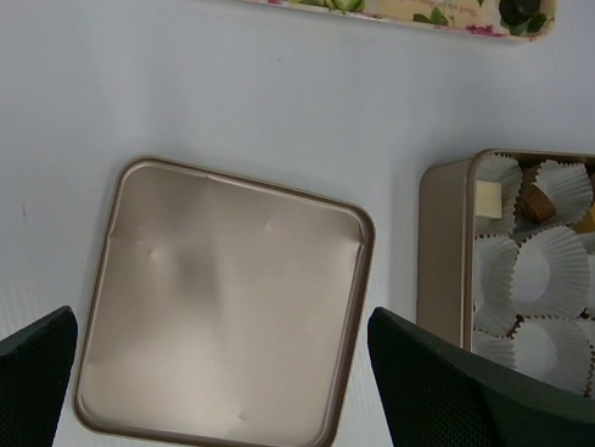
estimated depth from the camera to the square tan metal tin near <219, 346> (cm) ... 34
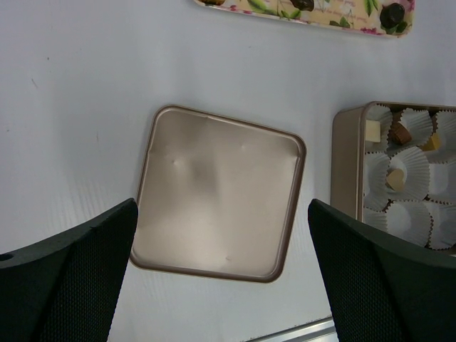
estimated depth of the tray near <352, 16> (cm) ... 36
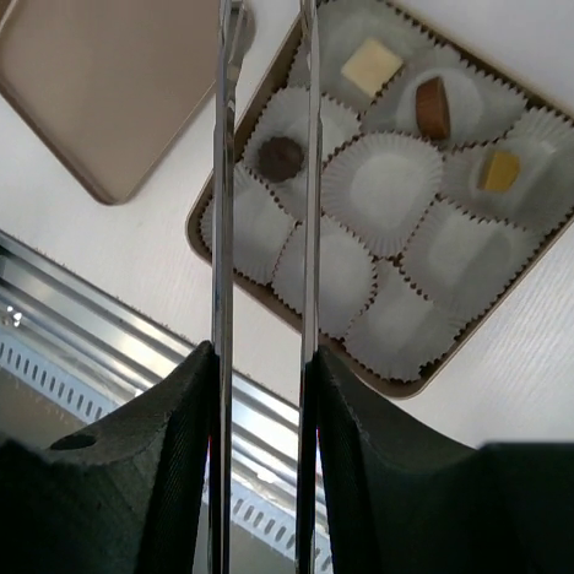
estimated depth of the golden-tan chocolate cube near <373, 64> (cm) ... 29
